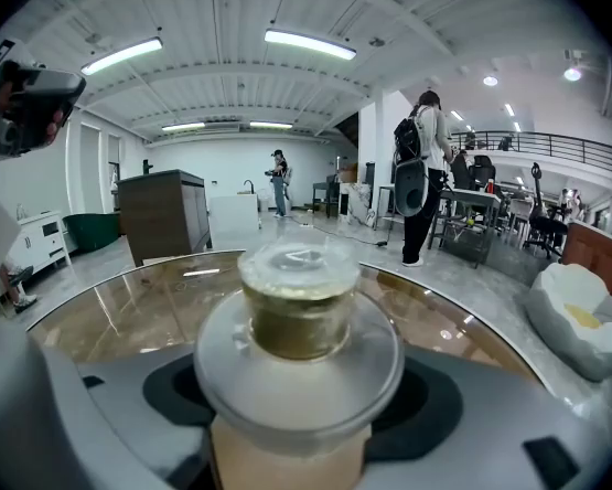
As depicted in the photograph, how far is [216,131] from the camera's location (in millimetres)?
4163

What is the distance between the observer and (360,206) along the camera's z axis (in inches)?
129.35

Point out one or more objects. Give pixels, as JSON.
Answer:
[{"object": "backpack", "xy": [407, 139]}]

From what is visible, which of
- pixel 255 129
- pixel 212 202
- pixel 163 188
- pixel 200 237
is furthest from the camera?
pixel 255 129

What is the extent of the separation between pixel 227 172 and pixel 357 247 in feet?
16.208

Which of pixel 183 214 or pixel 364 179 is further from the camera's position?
pixel 364 179

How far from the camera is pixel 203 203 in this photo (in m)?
1.464

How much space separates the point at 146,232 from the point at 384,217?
9.918 ft

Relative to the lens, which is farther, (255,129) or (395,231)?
(255,129)

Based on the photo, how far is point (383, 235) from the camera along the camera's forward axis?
2520 millimetres

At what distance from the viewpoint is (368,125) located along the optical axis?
343.8 centimetres

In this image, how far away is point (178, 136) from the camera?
152.08 inches

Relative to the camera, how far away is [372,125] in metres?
3.432

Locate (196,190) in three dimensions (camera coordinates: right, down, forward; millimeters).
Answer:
(-920, -478, 1217)

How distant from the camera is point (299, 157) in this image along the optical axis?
531.4cm

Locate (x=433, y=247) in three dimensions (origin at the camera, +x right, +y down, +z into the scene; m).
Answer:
(1.750, 0.019, 1.992)

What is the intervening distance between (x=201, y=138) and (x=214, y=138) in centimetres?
42.0

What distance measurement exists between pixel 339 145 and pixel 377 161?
330.2cm
